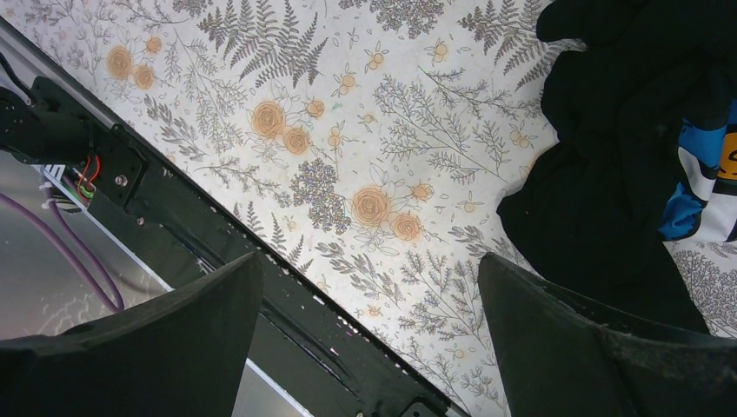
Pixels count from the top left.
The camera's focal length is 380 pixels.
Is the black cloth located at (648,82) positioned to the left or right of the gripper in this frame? right
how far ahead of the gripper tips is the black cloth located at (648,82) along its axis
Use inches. 6.0 inches
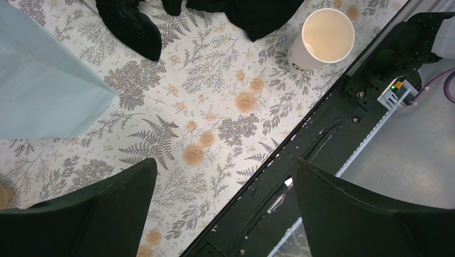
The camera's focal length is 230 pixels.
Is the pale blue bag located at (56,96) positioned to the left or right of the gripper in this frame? left
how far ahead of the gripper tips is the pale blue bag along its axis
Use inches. 5.5 inches
